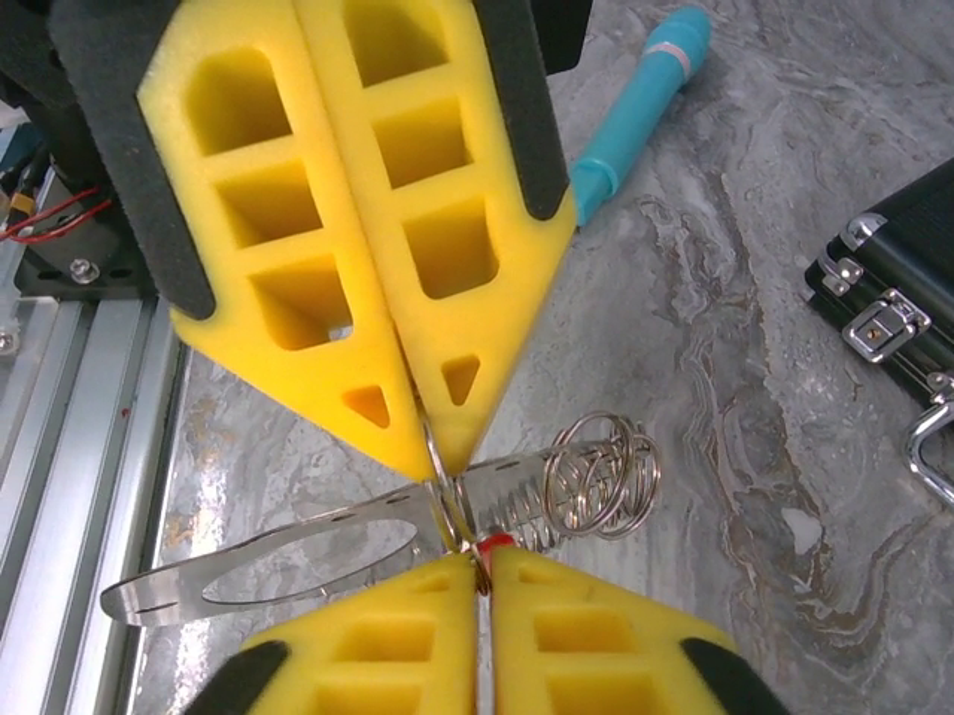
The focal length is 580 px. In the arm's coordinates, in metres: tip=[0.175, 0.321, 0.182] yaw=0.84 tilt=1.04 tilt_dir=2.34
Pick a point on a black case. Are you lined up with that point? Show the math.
Black case: at (880, 279)
Where the gripper would land if it went straight down: (435, 681)
Gap right in the image ≈ 0.221 m
Gap up in the image ≈ 0.176 m
Image right, in the arm's axes = (cos(yaw), sin(yaw)) = (cos(0.84), sin(0.84)) = (0.667, 0.745)
Image up, in the arm's axes = (-sin(yaw), cos(yaw)) = (-0.745, 0.667)
Move = gap right × image right + gap up × image up = 0.221 × (0.667, 0.745) + 0.176 × (-0.745, 0.667) = (0.016, 0.282) m
Target = tip + move = (0.175, 0.321) + (0.016, 0.282) = (0.191, 0.603) m
Length of the move = √(0.016² + 0.282²) = 0.282 m
Lined up (within 0.02 m)? 0.282 ≥ 0.02, so no
